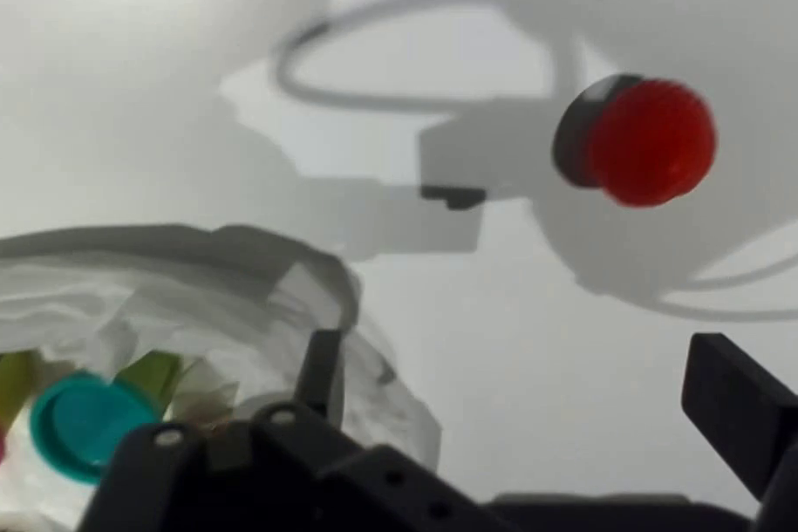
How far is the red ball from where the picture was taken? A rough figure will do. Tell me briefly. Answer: The z-distance from the camera to the red ball is 0.22 metres.
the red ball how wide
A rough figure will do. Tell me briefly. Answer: Measured across, the red ball comes to 0.05 metres.
